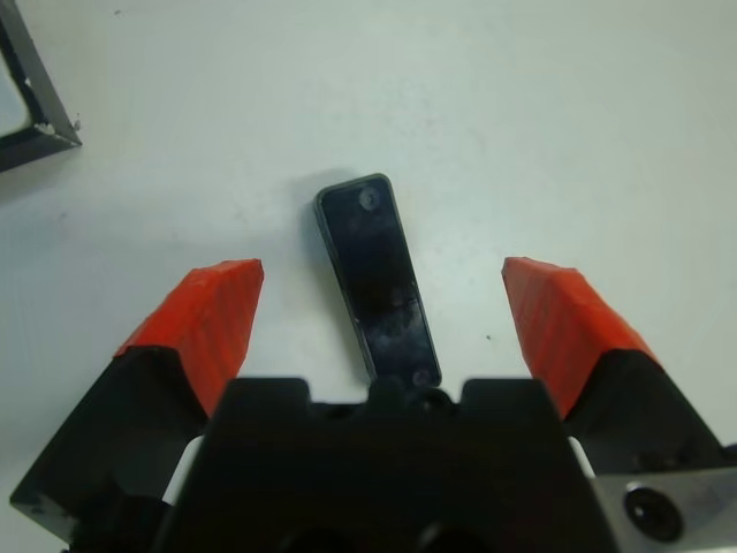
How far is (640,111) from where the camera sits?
0.159 metres

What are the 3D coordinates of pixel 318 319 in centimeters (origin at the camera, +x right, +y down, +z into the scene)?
(-2.4, 0.8, 13.2)

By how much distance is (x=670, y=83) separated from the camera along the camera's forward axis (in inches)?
6.35

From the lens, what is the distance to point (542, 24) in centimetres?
13.5

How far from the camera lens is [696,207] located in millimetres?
185

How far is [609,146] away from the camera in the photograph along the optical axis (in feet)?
0.518

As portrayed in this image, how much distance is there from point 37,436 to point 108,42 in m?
0.125

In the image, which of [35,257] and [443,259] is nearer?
[35,257]

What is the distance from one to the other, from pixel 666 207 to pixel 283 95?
7.60 inches

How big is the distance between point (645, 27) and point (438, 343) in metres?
0.171

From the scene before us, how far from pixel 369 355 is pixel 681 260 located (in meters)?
0.189

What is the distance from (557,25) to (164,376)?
18.5cm

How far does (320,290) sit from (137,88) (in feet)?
0.271

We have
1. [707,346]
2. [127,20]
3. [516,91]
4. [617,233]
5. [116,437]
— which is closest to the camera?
[116,437]

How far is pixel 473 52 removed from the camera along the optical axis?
12.9 cm

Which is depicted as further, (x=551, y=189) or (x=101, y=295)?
(x=551, y=189)

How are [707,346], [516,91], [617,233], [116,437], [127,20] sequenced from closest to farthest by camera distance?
[116,437]
[127,20]
[516,91]
[617,233]
[707,346]

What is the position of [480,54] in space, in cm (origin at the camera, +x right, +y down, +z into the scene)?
(3.8, -9.3, 13.0)

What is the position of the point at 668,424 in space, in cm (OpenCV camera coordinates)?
(5.3, 2.3, 6.2)

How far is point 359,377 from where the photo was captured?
0.468 feet

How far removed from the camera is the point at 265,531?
0.041 m

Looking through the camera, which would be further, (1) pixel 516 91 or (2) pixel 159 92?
(1) pixel 516 91

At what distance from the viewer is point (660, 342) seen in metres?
0.198
